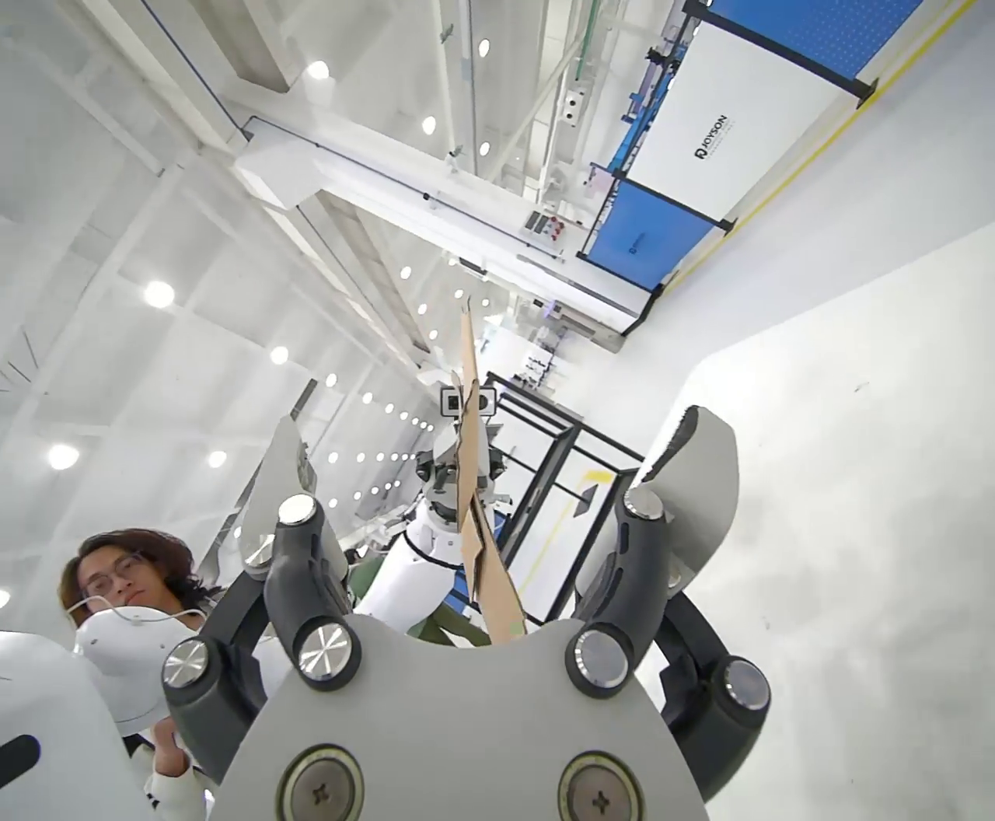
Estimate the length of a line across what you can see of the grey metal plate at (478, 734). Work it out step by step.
Actual span: about 5.7 cm
Opposite edges: (258, 717), (659, 717)
Span in the image = 659 - 258 = 401 px
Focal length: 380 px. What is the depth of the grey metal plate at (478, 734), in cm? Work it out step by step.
Distance from the camera = focal length * actual span / span in the image = 380 * 5.7 / 401 = 5.4 cm
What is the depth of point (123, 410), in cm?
282.2
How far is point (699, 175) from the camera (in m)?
2.876
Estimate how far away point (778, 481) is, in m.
0.342
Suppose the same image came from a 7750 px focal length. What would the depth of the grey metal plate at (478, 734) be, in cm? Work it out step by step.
Distance from the camera = focal length * actual span / span in the image = 7750 * 5.7 / 401 = 110.2 cm
